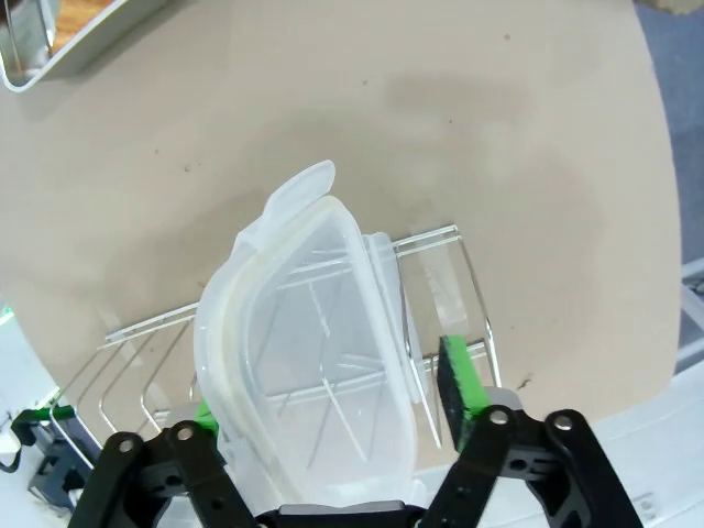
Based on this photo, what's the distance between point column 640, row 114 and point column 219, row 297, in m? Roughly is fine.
0.25 meters.
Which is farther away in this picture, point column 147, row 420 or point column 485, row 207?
Point column 147, row 420.
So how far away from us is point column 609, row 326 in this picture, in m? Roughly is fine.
0.25 meters.
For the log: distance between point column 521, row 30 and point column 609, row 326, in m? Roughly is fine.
0.21 meters.
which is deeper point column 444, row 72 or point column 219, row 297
Point column 444, row 72.
